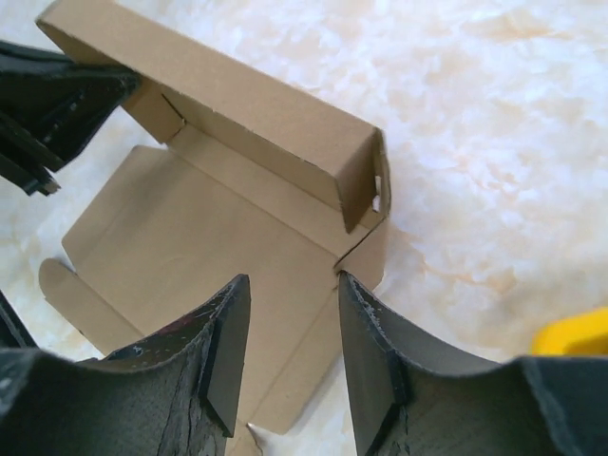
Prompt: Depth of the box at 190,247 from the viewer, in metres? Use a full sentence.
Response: Seen from the camera, the box at 190,247 lies at a depth of 0.297m.

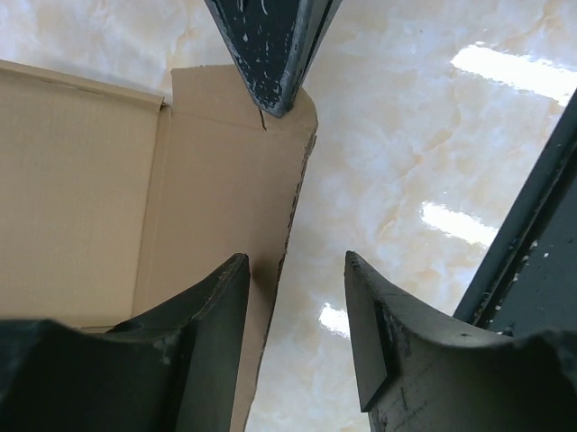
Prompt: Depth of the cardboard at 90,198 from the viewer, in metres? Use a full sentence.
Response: Seen from the camera, the cardboard at 90,198 lies at a depth of 0.266m.

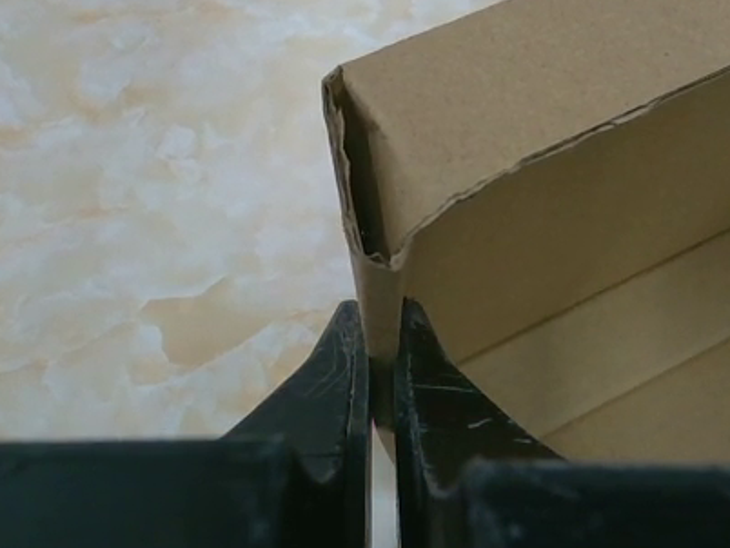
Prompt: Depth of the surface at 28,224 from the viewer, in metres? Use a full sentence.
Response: Seen from the camera, the surface at 28,224 lies at a depth of 0.259m.

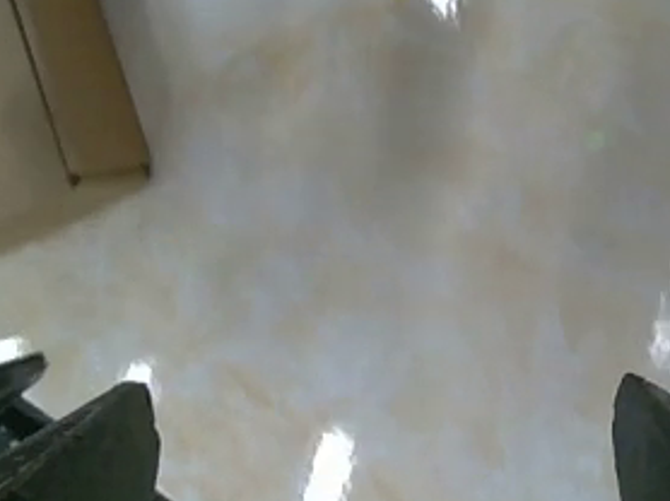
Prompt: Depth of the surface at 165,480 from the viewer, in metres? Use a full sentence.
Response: Seen from the camera, the surface at 165,480 lies at a depth of 0.361m.

